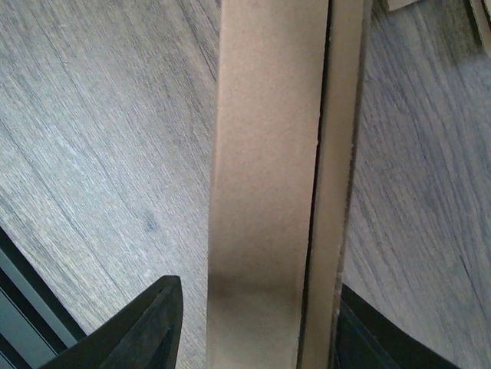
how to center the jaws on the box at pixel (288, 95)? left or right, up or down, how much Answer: 0.9 cm to the right, 6.0 cm up
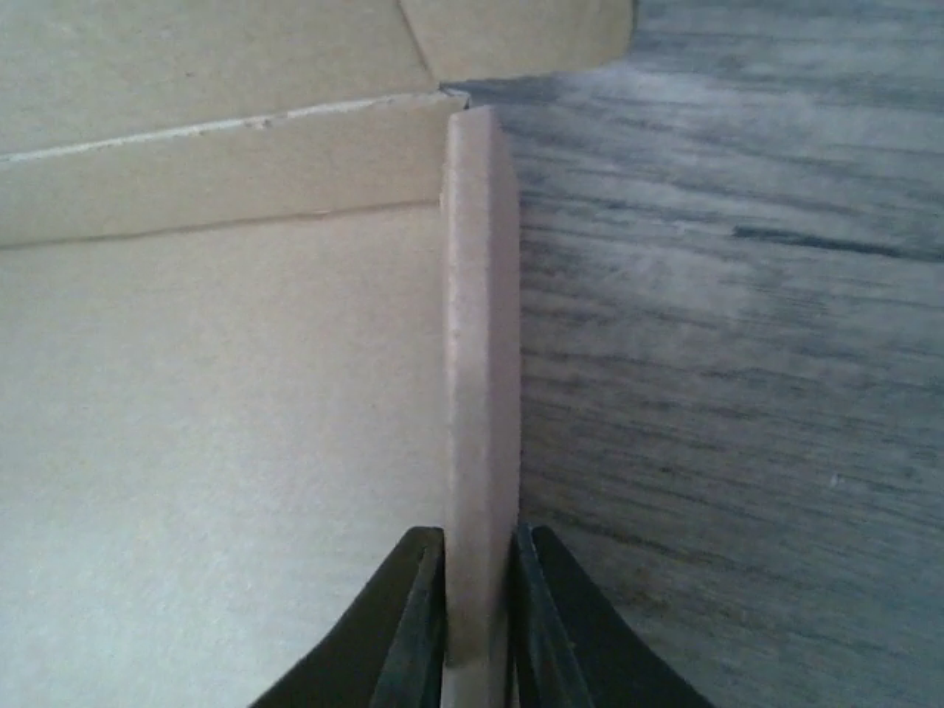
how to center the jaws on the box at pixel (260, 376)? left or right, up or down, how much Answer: 4.3 cm to the left, 2.0 cm up
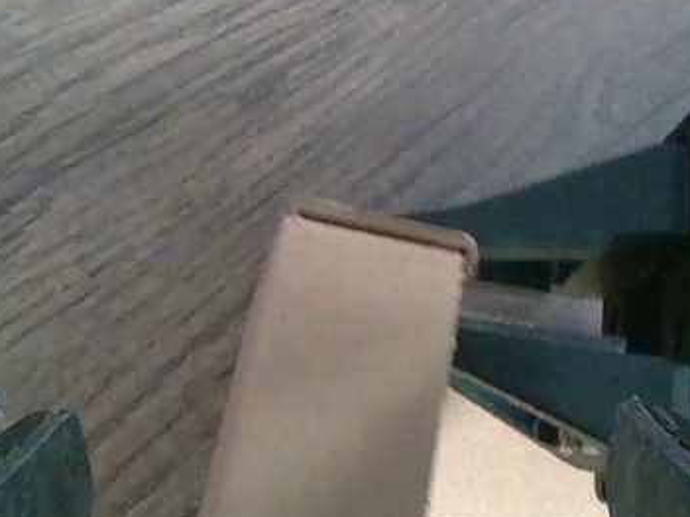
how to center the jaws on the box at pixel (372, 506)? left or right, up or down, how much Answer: 0.4 cm to the right, 2.8 cm down
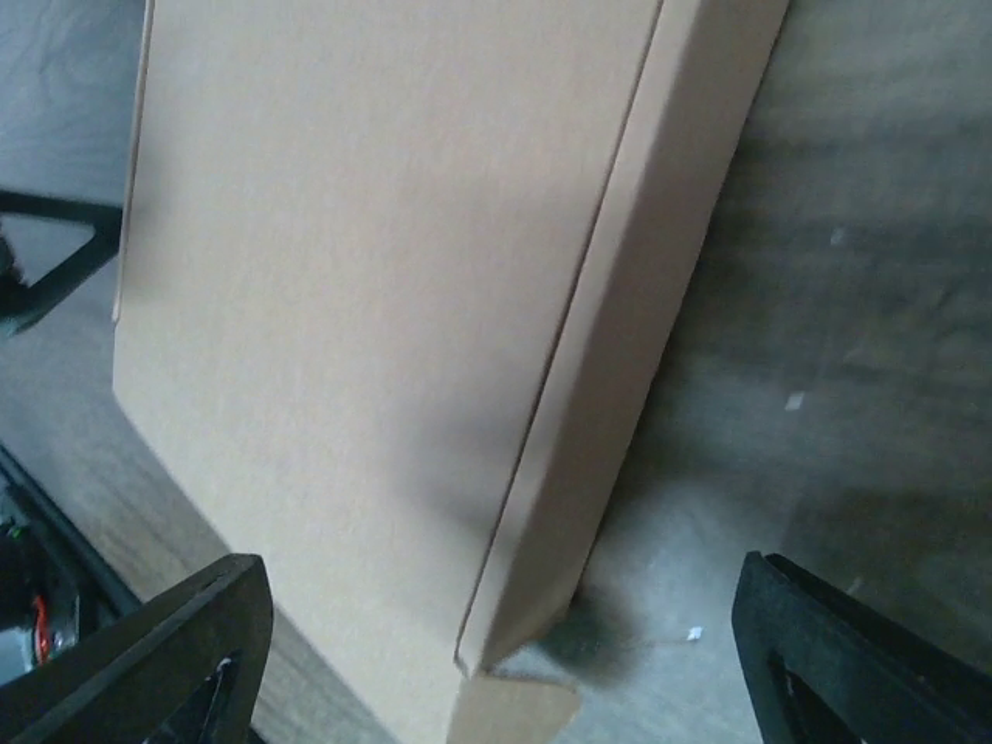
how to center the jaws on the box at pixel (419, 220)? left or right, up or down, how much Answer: 1.6 cm to the left, 4.9 cm up
